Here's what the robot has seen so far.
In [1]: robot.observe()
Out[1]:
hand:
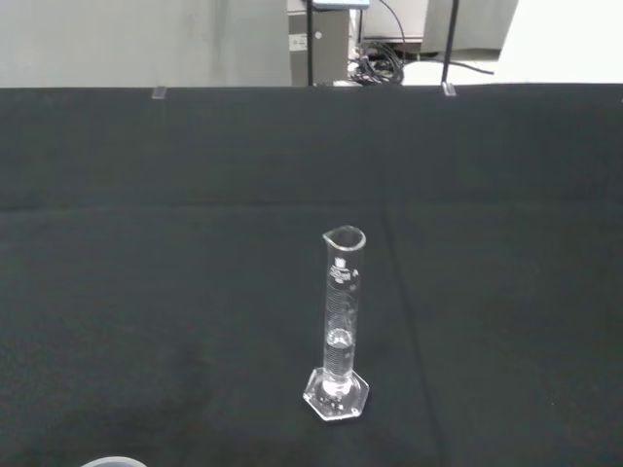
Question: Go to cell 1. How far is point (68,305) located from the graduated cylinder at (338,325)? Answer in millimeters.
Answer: 325 millimeters

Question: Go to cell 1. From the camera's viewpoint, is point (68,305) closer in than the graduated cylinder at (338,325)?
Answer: no

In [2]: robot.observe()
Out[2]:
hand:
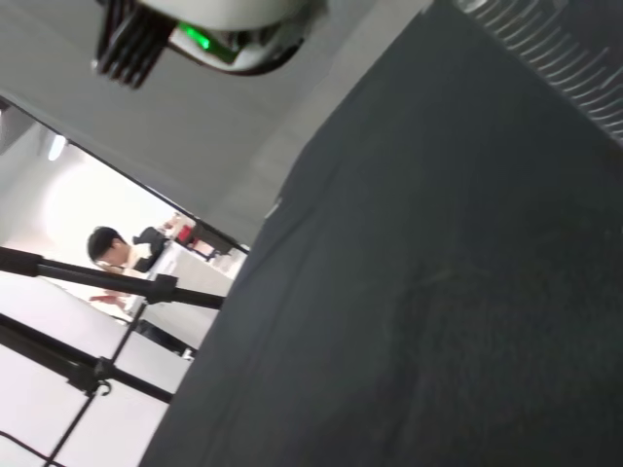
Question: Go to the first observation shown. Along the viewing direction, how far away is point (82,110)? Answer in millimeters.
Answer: 964 millimeters

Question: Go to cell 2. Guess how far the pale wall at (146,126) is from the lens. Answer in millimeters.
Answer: 1980 millimeters

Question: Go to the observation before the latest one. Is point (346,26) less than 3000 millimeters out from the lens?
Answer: yes

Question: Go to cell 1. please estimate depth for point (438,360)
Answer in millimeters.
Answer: 596 millimeters

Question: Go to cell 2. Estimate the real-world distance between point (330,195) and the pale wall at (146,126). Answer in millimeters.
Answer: 1543 millimeters

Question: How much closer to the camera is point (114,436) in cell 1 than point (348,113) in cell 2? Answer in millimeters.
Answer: 258 millimeters

